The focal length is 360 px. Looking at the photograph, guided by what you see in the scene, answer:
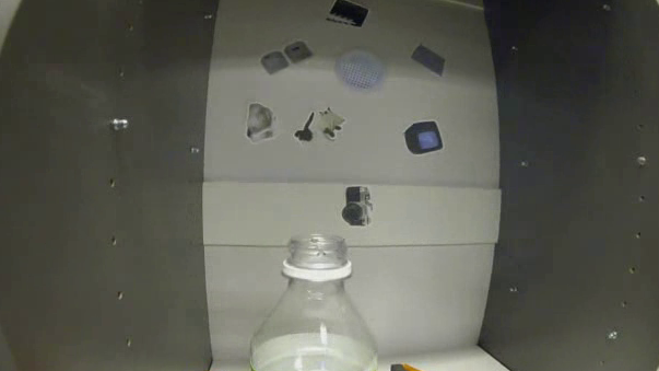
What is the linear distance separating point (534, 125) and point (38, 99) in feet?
1.358

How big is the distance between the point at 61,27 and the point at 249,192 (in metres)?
0.273

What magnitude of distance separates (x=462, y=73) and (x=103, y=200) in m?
0.423

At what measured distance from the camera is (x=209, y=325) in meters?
0.353

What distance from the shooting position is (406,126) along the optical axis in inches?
15.43

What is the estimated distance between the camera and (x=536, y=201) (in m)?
0.329

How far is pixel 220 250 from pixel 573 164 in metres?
0.373

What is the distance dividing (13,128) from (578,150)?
389 millimetres

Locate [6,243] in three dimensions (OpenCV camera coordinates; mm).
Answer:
(-107, 18, 77)

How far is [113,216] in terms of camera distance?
160 millimetres

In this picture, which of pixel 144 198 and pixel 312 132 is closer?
pixel 144 198

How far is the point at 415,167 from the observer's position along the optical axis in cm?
38.8

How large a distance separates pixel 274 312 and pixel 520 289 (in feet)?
1.012

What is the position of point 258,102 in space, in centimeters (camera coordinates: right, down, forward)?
(-7.7, -10.6, 37.2)

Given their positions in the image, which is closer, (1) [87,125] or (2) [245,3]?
(1) [87,125]

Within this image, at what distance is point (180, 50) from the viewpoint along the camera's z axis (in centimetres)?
25.9

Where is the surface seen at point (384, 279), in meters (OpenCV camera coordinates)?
(0.062, 0.117, 0.371)

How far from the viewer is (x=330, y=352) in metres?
0.134

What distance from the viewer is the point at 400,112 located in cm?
39.3

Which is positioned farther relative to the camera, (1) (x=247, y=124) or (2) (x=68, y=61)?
(1) (x=247, y=124)

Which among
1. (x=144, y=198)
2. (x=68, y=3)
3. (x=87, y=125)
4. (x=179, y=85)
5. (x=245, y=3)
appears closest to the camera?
(x=68, y=3)

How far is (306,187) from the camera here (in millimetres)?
362

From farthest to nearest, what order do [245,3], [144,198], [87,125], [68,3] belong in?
1. [245,3]
2. [144,198]
3. [87,125]
4. [68,3]
